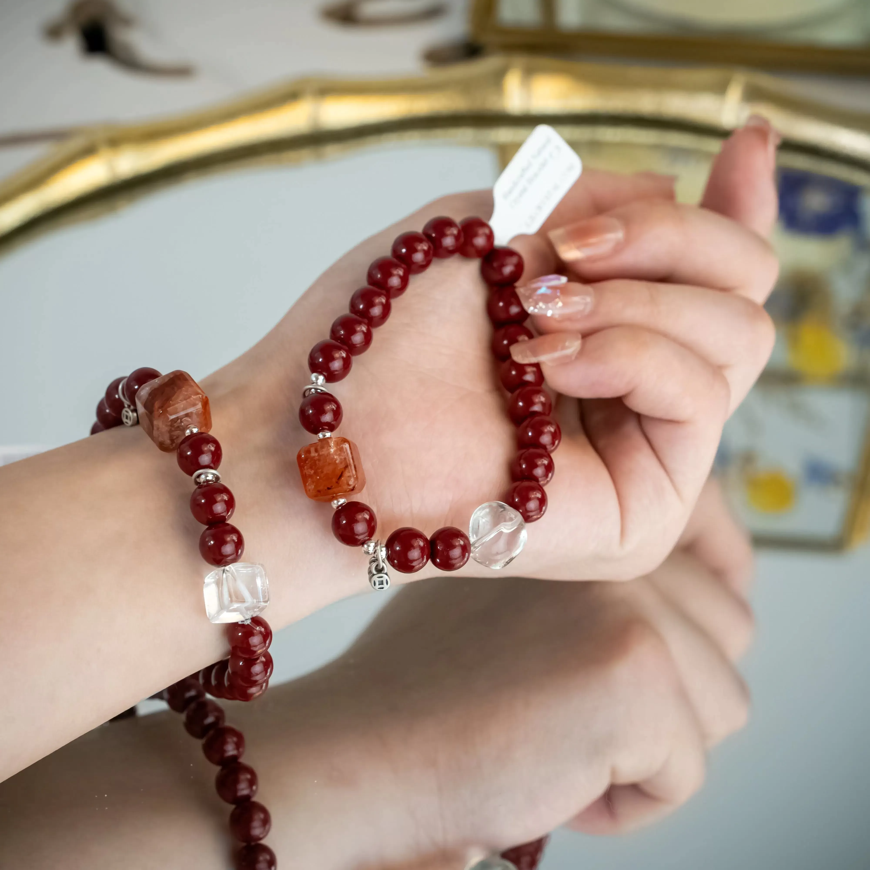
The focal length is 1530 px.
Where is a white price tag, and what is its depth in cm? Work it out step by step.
Position in the image: (533, 184)
Opposite edges: (497, 244), (561, 137)
Span in pixels = √((561 - 497)² + (244 - 137)²) = 125 px
Physical span ≈ 2.6 cm
Distance = focal length × physical span / span in pixels = 1530 × 2.6 / 125 = 31.8 cm
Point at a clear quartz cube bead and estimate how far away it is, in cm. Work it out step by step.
Position in the image: (496, 534)
Opposite edges: (494, 567), (499, 501)
Span in pixels = √((499 - 494)² + (567 - 501)²) = 66 px
Physical span ≈ 1.3 cm
Distance = focal length × physical span / span in pixels = 1530 × 1.3 / 66 = 30.1 cm
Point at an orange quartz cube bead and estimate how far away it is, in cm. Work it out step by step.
Position in the image: (172, 409)
Opposite edges: (149, 437), (195, 381)
Span in pixels = √((195 - 149)² + (437 - 381)²) = 72 px
Physical span ≈ 1.3 cm
Distance = focal length × physical span / span in pixels = 1530 × 1.3 / 72 = 27.6 cm
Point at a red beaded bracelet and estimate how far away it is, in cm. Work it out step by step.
Position in the image: (524, 411)
Opposite edges: (422, 567), (440, 218)
Span in pixels = √((440 - 422)² + (567 - 218)²) = 349 px
Physical span ≈ 6.8 cm
Distance = focal length × physical span / span in pixels = 1530 × 6.8 / 349 = 29.8 cm
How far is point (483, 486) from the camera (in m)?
0.301
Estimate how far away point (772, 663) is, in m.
0.307
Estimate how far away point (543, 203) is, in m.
0.320
